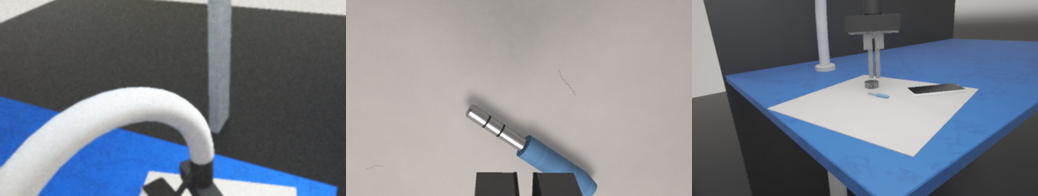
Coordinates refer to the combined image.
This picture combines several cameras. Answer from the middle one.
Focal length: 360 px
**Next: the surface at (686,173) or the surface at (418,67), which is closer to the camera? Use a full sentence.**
Of the surface at (686,173) and the surface at (418,67), the camera is closer to the surface at (418,67).

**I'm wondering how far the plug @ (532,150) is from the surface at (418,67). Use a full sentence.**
The distance from the surface at (418,67) to the plug @ (532,150) is 6.2 cm.

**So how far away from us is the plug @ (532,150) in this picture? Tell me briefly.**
The plug @ (532,150) is at a depth of 15.9 cm.

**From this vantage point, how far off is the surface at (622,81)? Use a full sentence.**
Relative to the camera, the surface at (622,81) sits at a depth of 16.3 cm.

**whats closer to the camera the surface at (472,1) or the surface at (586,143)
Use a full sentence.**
When the surface at (472,1) and the surface at (586,143) are compared by distance to the camera, the closer is the surface at (472,1).

